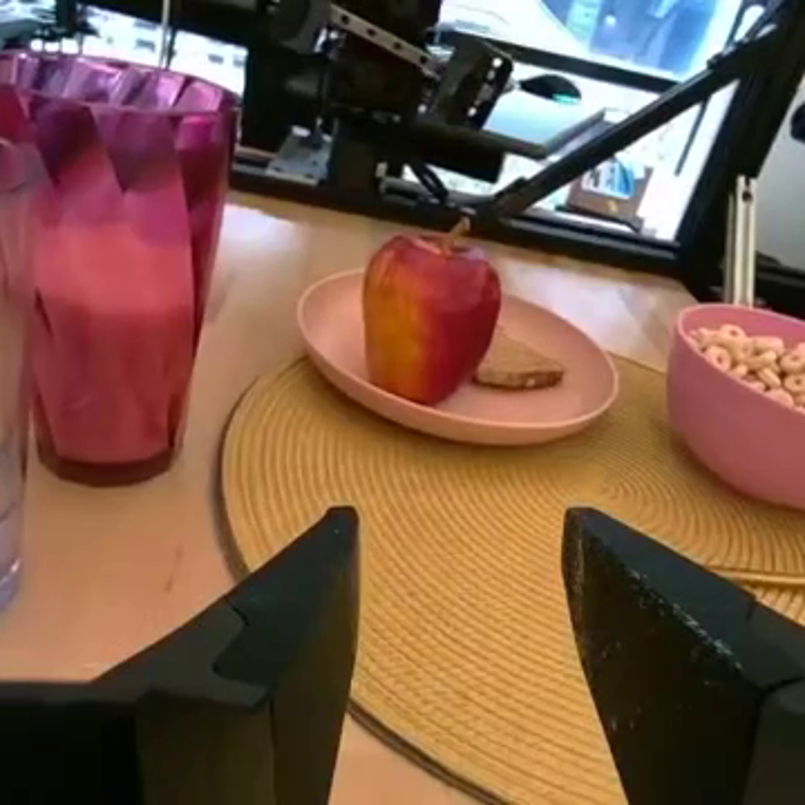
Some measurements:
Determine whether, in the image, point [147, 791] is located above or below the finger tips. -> Below.
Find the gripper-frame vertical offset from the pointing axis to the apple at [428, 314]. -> 2.5 cm down.
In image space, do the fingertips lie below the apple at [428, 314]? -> Yes.
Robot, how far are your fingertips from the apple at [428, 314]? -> 26.9 cm.
